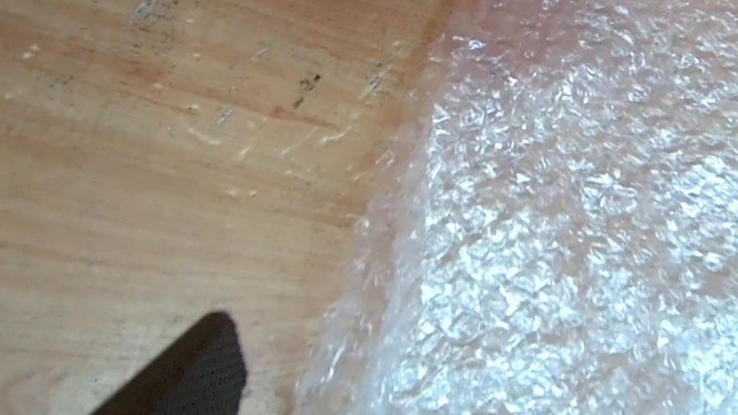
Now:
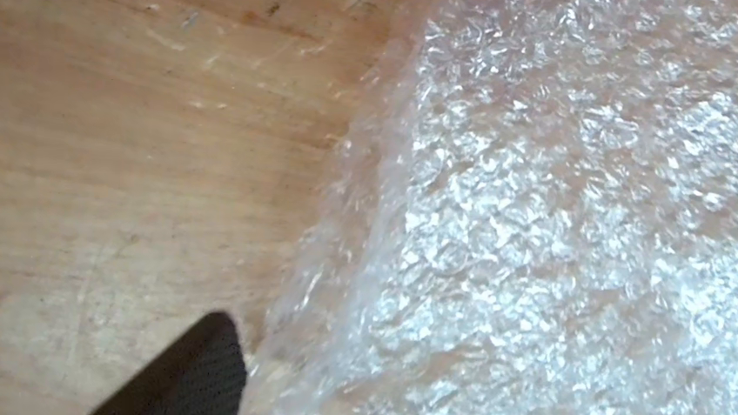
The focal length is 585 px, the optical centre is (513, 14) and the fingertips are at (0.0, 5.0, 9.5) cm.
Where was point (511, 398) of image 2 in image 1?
out of view
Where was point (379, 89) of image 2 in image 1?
[393, 170]
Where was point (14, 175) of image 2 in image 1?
[74, 265]
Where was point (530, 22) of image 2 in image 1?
[528, 100]
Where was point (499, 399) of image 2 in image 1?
out of view
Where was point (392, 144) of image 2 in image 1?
[406, 221]
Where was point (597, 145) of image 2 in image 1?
[598, 212]
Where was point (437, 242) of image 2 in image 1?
[451, 312]
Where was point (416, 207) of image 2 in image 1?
[430, 279]
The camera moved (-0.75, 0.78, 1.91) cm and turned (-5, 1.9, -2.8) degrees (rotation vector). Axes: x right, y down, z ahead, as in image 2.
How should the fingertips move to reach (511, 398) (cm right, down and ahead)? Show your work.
In image 1: out of view, so can't triangulate
Depth ≈ 18.4 cm
Right of the camera ≈ -0.1 cm
Down from the camera ≈ 11.3 cm
From the fingertips = (right, down, depth) − fingertips = (-0.1, 11.3, 18.4) − (0.0, 5.0, 9.5) = (-0.1, 6.3, 8.9) cm
Would closing now pinch that exact spot? no
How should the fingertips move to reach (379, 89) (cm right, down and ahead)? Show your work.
In image 1: (393, 170)
Lens distortion: small, but non-square pixels can throw off triangulation
Depth ≈ 17.0 cm
Right of the camera ≈ -3.9 cm
Down from the camera ≈ 2.0 cm
From the fingertips = (right, down, depth) − fingertips = (-3.9, 2.0, 17.0) − (0.0, 5.0, 9.5) = (-3.9, -3.0, 7.5) cm
Would closing now pinch that exact spot? no
